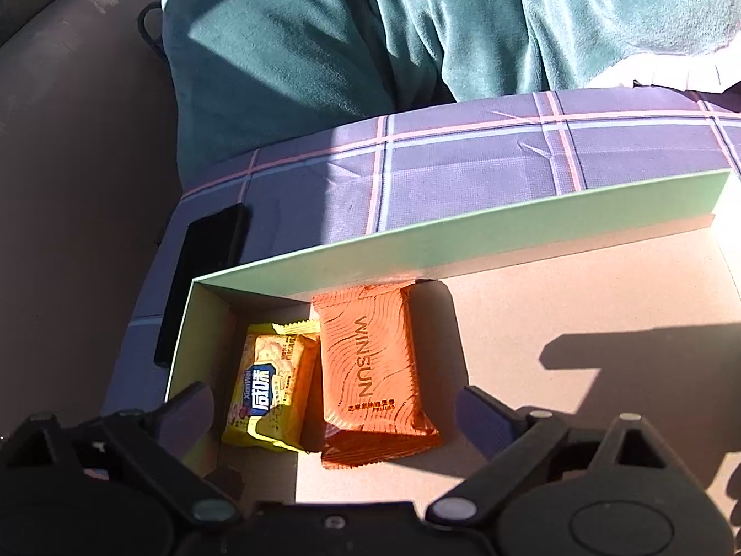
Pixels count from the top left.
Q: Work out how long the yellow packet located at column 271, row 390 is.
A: 82 millimeters
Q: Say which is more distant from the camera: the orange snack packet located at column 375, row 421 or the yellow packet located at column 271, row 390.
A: the yellow packet
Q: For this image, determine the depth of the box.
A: 211 millimeters
